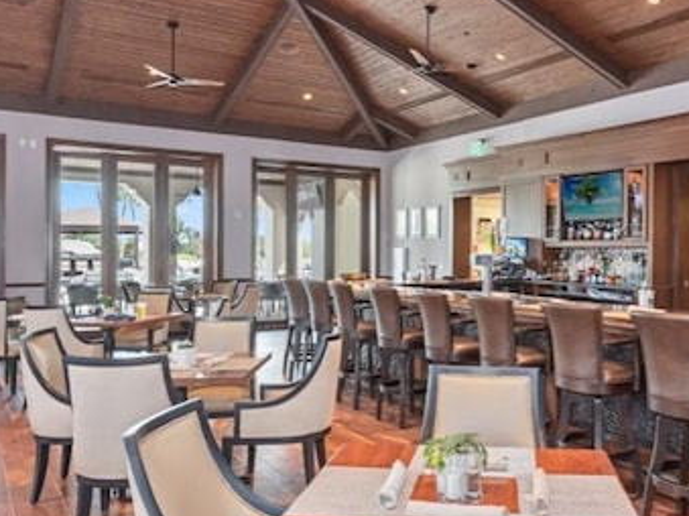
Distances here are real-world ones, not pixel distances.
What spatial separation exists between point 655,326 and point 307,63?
27.6 feet

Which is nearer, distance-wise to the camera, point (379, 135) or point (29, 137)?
point (29, 137)

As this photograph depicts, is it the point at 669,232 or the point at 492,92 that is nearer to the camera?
the point at 669,232

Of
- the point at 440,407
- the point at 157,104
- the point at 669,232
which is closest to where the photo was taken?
the point at 440,407

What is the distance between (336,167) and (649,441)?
955 centimetres

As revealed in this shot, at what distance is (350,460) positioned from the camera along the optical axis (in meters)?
2.38

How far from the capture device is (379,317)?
5.96 metres

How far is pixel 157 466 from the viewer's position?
202 centimetres

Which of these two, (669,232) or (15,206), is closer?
(669,232)

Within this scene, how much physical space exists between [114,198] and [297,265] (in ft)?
10.7

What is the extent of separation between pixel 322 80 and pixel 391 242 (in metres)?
3.54

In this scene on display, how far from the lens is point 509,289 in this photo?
9.16 metres

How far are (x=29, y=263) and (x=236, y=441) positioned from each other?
7815mm

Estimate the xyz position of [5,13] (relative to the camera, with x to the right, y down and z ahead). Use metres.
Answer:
(-3.90, -2.87, 8.81)

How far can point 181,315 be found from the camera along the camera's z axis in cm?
762

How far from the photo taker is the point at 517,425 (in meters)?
2.73

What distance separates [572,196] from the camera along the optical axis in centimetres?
892

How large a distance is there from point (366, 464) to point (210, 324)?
9.70 ft

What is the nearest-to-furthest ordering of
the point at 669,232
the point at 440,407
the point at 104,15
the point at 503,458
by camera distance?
the point at 503,458, the point at 440,407, the point at 669,232, the point at 104,15

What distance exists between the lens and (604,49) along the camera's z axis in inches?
316

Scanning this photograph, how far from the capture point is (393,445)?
2522 mm

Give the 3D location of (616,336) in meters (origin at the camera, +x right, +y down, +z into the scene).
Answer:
(1.63, 0.47, 4.00)

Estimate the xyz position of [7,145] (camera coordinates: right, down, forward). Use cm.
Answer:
(-458, -157, 1043)
